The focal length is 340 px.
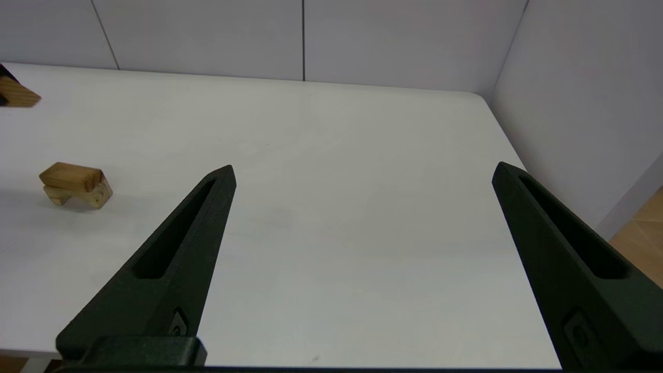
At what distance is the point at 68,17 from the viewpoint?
25.82 inches

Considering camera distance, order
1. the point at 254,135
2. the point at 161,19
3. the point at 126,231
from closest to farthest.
the point at 126,231
the point at 254,135
the point at 161,19

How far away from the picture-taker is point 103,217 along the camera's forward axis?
40.5 cm

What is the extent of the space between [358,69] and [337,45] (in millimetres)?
64

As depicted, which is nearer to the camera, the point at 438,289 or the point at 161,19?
the point at 438,289

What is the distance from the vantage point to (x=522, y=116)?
1.976 ft

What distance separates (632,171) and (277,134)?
1.570 feet

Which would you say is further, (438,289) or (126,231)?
(126,231)

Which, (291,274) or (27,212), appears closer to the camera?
(291,274)

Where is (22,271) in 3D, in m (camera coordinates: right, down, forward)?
(-0.319, 0.085, 0.344)

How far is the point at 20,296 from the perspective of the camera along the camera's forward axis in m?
0.323

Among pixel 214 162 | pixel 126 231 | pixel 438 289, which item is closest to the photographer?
pixel 438 289

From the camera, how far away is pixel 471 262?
37.8cm

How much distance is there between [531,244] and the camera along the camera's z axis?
10.0 cm

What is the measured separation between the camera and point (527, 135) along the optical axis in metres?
0.583

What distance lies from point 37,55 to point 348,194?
75.8 centimetres

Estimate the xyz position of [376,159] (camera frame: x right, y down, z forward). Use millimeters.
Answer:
(70, -46, 522)

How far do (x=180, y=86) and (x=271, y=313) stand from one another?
557 mm

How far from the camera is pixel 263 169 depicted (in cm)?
49.1

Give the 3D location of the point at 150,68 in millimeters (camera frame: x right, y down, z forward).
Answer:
(-393, -263, 720)

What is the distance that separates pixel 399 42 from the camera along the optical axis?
661mm

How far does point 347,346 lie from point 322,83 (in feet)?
1.870

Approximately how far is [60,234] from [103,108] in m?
0.320
